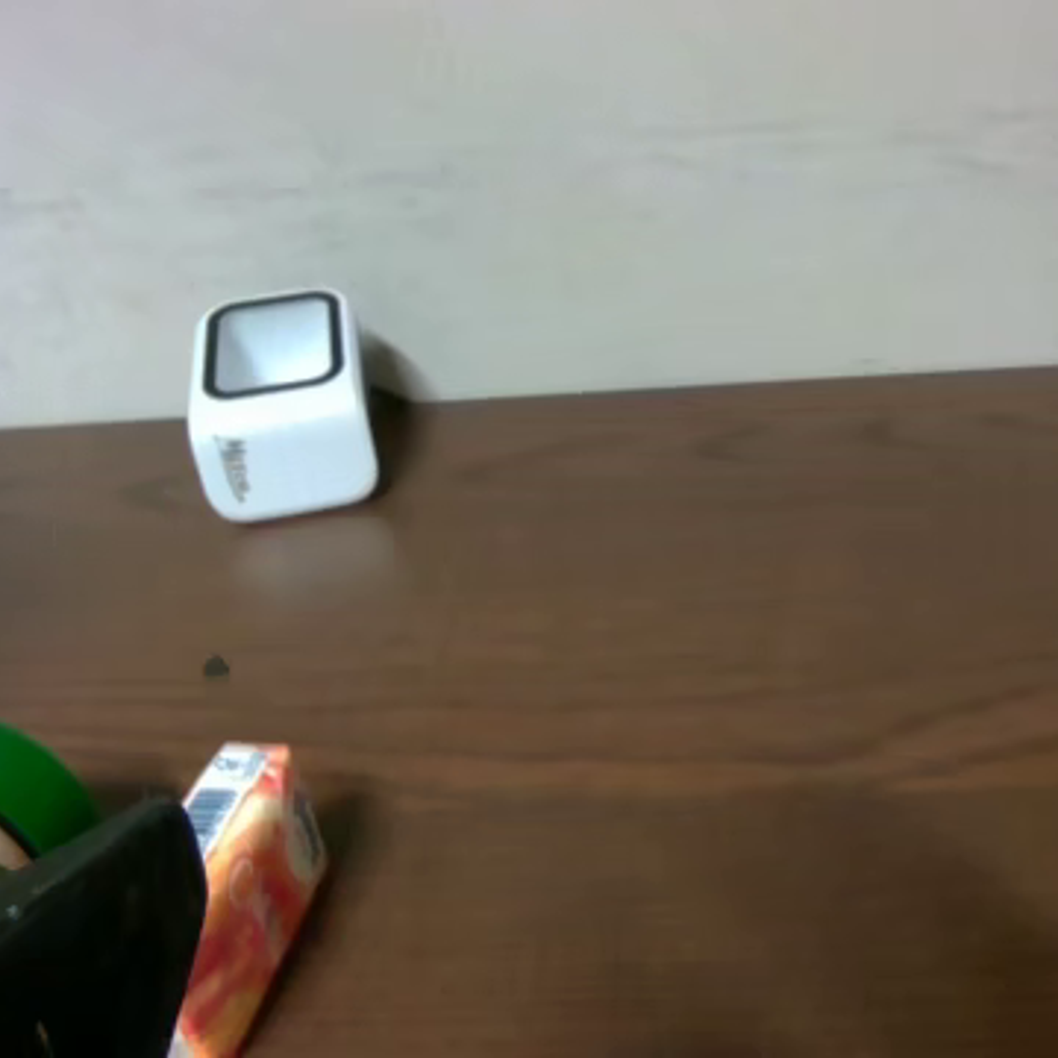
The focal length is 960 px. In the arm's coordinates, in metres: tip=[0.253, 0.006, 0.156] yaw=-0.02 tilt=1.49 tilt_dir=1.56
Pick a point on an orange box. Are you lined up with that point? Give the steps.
Orange box: at (248, 803)
Spot straight below the gripper: below the picture
Offset right in the picture ~ -0.123 m
Offset up in the picture ~ 0.122 m
Picture right, in the arm's axes = (cos(yaw), sin(yaw)) = (cos(-0.02), sin(-0.02)) = (1.000, -0.020)
Picture up, in the arm's axes = (-sin(yaw), cos(yaw)) = (0.020, 1.000)
Move = offset right * picture right + offset up * picture up = -0.123 * (1.000, -0.020) + 0.122 * (0.020, 1.000) = (-0.121, 0.124) m
Target = tip + move = (0.253, 0.006) + (-0.121, 0.124) = (0.132, 0.130) m
Length of the move = sqrt((-0.121)**2 + 0.124**2) = 0.173 m
Lined up (within 0.02 m)? 0.173 >= 0.02, so no
